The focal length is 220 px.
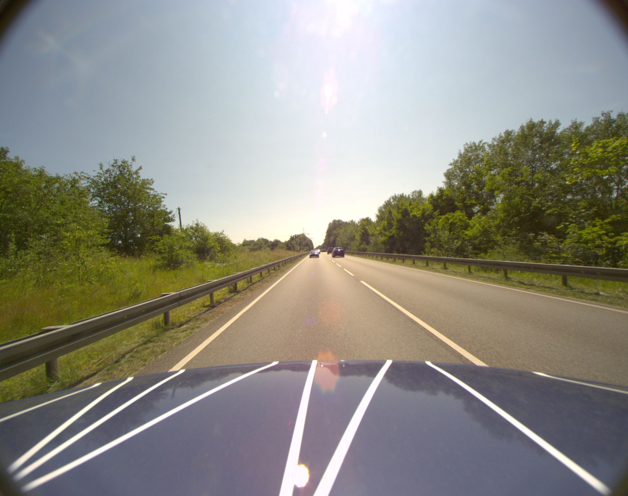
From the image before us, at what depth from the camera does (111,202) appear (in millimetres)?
16727

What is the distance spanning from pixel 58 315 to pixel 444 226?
21909mm

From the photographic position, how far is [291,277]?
42.9 feet

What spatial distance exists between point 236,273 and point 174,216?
11.9 meters

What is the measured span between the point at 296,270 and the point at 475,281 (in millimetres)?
11100

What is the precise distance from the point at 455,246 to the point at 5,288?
22.0 meters

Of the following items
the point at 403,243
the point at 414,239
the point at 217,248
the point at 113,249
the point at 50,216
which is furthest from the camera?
the point at 403,243

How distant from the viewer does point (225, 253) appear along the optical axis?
17.8m

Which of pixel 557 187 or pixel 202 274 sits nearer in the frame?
pixel 202 274

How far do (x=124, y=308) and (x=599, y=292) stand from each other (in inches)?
552

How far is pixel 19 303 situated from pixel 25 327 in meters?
1.42

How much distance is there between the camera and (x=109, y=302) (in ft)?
20.7

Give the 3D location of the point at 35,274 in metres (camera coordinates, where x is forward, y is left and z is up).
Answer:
(6.68, 8.47, -0.73)

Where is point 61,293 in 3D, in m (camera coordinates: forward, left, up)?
(5.85, 6.73, -1.15)

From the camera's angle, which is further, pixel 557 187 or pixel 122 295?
pixel 557 187

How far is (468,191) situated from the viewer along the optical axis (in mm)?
24741

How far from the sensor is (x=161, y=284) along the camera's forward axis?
8.74 m

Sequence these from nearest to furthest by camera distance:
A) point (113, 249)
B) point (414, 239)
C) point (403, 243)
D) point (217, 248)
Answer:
point (217, 248) → point (113, 249) → point (414, 239) → point (403, 243)

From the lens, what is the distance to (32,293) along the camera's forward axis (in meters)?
5.66

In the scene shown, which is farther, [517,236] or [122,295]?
[517,236]

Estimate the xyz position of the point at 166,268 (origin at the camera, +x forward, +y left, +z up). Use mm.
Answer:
(11431, 7731, -935)

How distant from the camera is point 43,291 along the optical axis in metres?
6.24

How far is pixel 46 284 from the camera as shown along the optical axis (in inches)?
244
